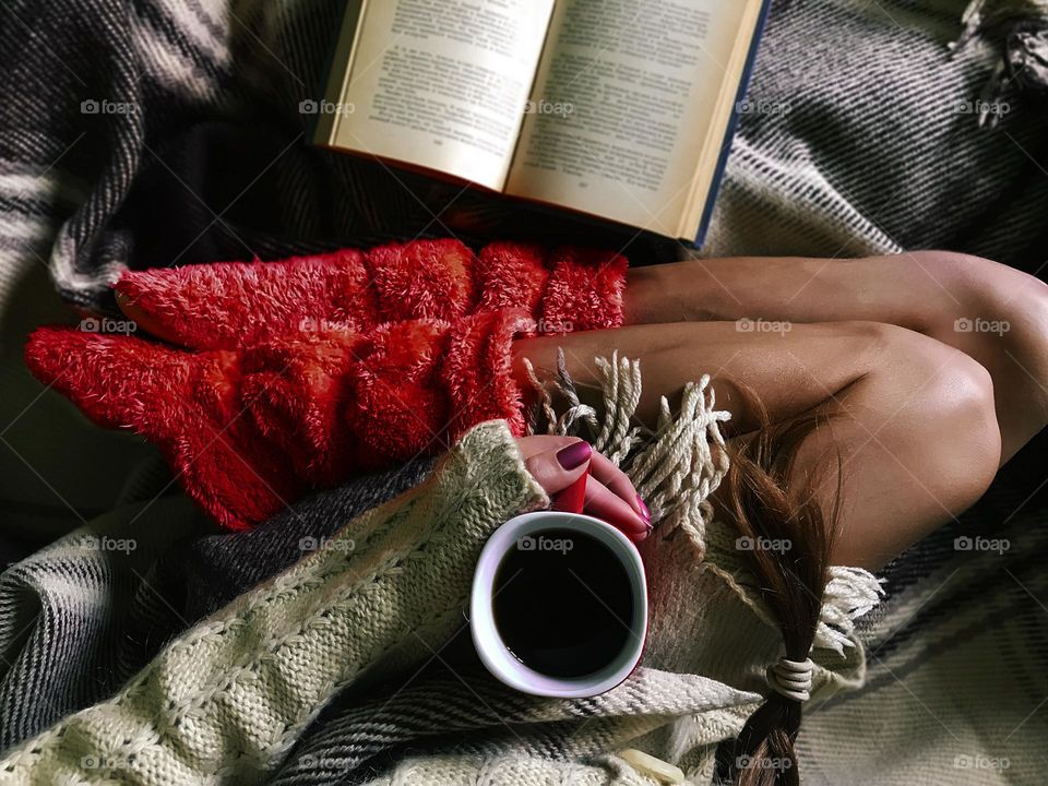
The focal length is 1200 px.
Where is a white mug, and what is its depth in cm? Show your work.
Pixel: (487, 607)
Endpoints: (537, 513), (572, 697)
Size in pixels = √((572 - 537)² + (697 - 513)²) = 187 px
Real size ≈ 8.8 cm
Depth = focal length · real size / size in pixels = 1200 · 8.8 / 187 = 56.5 cm
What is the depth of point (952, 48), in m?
0.763
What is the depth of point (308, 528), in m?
0.641
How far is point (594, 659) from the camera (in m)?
0.574
